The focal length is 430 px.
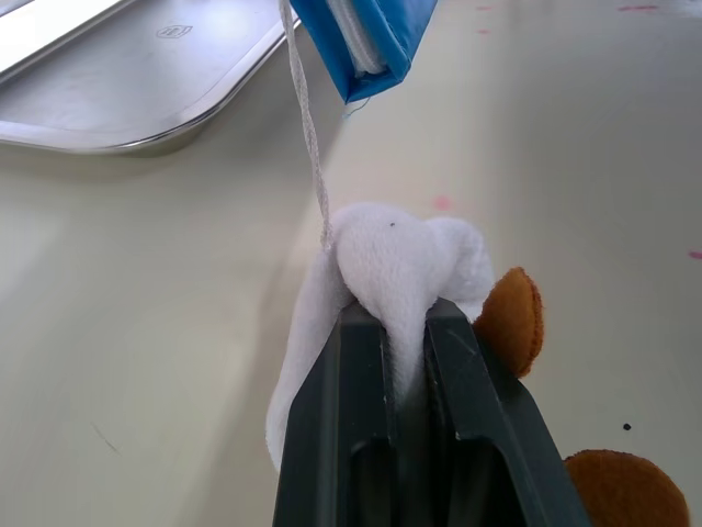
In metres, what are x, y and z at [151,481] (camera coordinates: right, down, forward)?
(-0.052, 0.057, 0.112)

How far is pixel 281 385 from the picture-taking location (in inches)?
3.67

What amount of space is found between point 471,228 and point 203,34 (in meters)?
0.287

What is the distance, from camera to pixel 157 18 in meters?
0.337

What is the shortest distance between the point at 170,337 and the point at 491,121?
164mm

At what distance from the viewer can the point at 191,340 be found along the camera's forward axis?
14.1 centimetres

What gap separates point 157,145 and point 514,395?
0.188m

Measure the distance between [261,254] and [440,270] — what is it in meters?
0.093

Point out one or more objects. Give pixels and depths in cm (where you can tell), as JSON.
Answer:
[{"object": "white fluffy tuft", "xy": [384, 247], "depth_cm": 8.2}, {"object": "thin white string", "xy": [308, 131]}]

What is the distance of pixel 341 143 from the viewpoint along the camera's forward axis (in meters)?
0.199

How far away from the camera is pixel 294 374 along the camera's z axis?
0.091m

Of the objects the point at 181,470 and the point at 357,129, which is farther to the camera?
the point at 357,129

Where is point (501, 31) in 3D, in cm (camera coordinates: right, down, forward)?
(9.1, -14.0, 25.9)

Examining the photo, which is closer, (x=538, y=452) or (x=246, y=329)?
(x=538, y=452)

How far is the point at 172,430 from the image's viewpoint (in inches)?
4.74

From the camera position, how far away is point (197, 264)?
162mm

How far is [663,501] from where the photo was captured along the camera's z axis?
0.233ft
